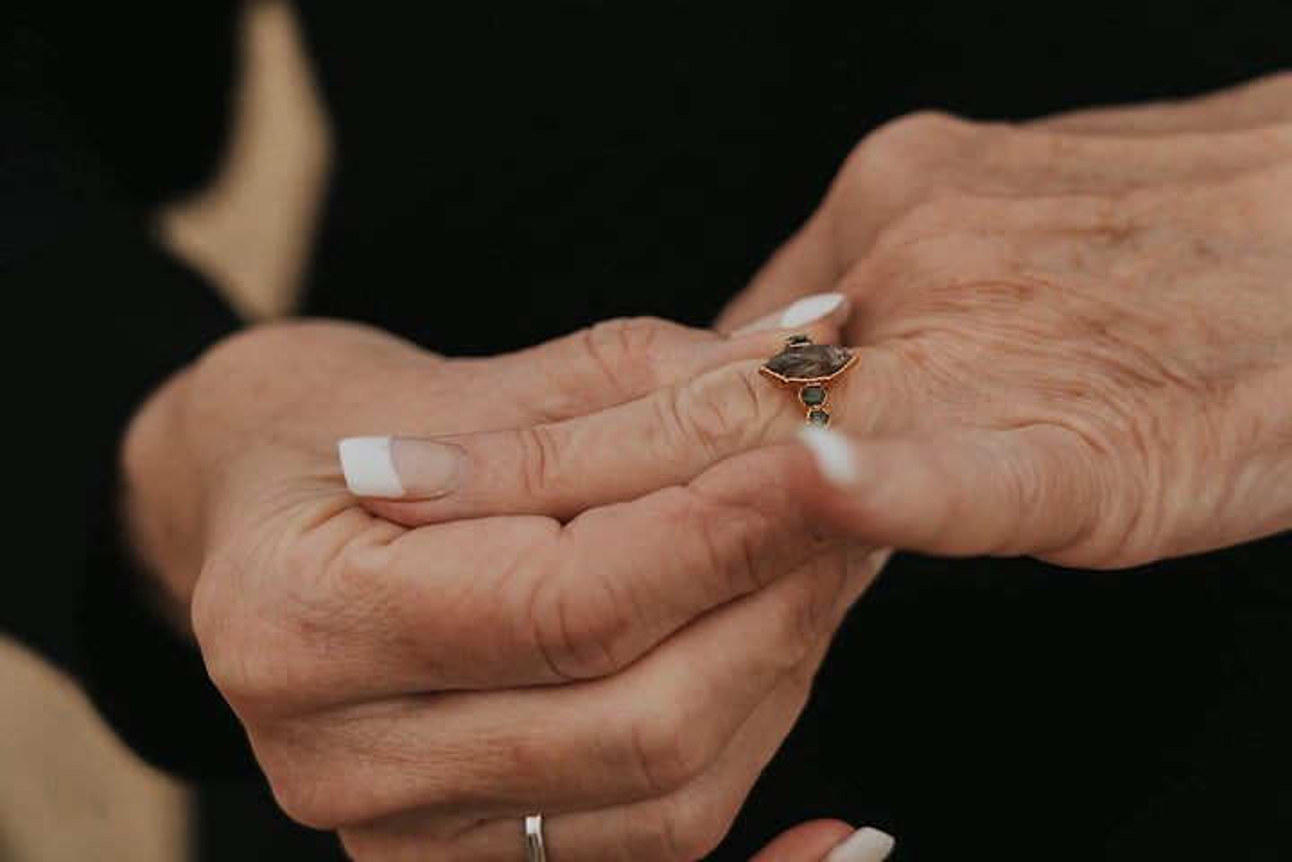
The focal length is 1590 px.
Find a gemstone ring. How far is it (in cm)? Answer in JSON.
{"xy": [808, 372], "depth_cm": 24.9}
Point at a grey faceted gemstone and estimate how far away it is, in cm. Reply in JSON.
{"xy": [808, 363], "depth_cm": 24.9}
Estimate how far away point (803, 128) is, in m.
0.367
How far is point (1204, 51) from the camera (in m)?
0.344
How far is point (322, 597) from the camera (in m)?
0.239
